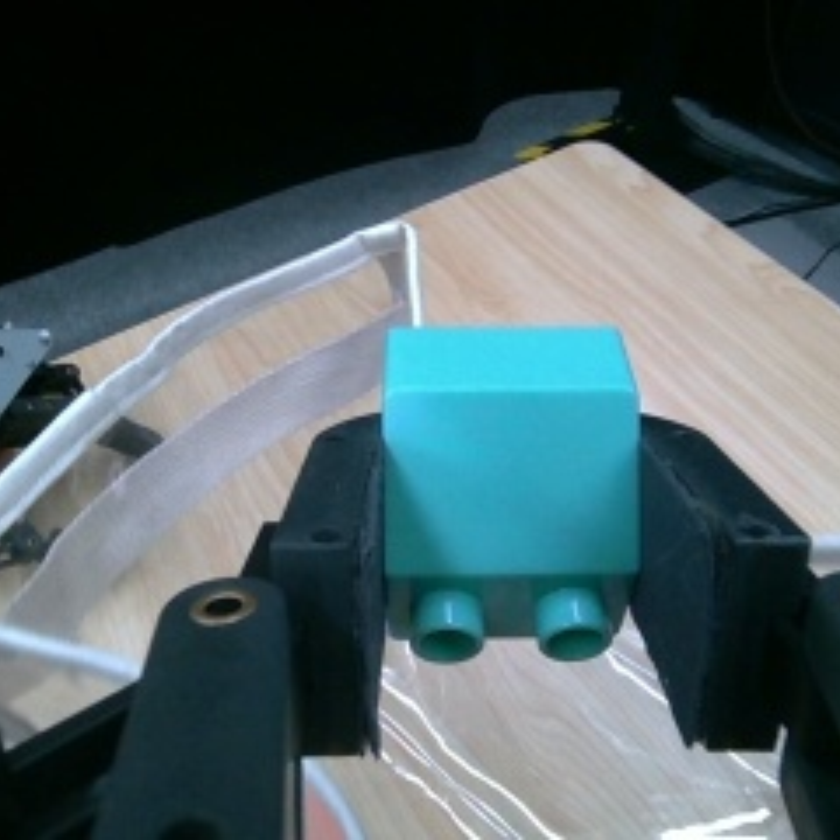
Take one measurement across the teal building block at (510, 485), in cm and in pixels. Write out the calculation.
Real size ≈ 4.3 cm
Opposite edges: (510, 327), (510, 635)
Apparent size = 635 - 327 = 308 px
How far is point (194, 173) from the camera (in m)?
1.411
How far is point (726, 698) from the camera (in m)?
0.077
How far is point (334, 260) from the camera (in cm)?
24.5
